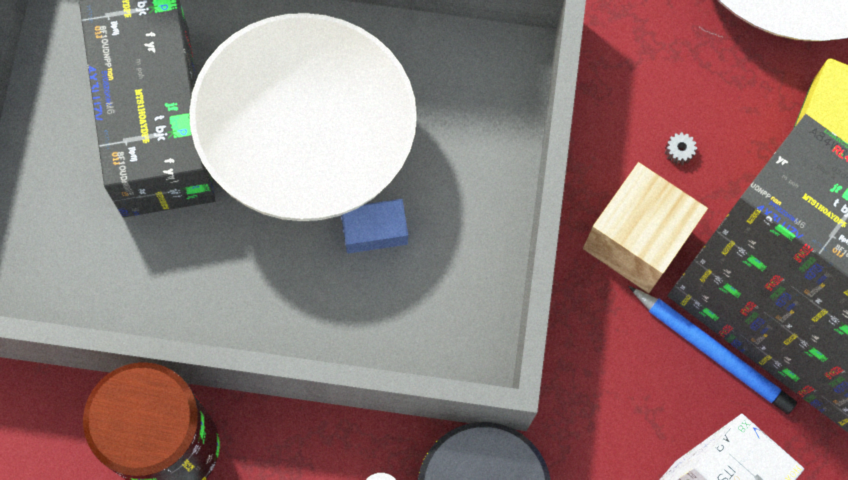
direct distance the block at x=375, y=226–the box at x=144, y=104 (inches) ... 6.7
distance from camera to the cube at x=643, y=227 (inches) ... 38.0
the block at x=375, y=226 depth value (inches) ... 38.9
point x=689, y=223 depth (from camera) (inches) ... 38.0
depth of the marker at x=717, y=352 (inches) ... 38.8
lens-to-point x=842, y=390 distance (inches) ... 36.5
